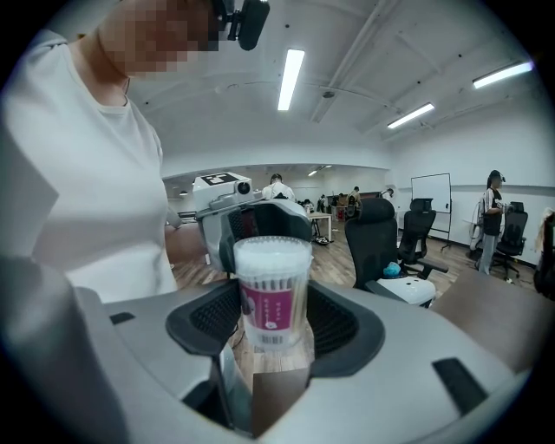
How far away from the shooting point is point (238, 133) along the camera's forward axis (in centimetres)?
312.8

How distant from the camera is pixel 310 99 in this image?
2.458m

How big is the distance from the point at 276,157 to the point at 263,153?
367 millimetres

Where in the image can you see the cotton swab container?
[270, 295]

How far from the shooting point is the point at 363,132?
325.0 cm

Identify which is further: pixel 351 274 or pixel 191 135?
pixel 191 135

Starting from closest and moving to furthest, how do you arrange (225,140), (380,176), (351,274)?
1. (351,274)
2. (225,140)
3. (380,176)

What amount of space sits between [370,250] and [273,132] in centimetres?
362.6

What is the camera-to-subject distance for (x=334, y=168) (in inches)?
244.61

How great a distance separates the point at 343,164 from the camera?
3510mm

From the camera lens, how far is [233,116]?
118.84 inches

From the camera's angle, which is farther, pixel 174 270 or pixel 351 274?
pixel 174 270

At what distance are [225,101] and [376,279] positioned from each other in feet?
13.881

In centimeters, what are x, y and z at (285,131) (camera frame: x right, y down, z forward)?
(27.1, -241.9, 323.6)

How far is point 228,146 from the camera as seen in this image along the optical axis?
3.162 metres

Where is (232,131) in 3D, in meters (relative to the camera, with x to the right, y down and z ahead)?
(-1.182, -2.389, 3.105)

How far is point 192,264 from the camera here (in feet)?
7.798

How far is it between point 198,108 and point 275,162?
2569mm
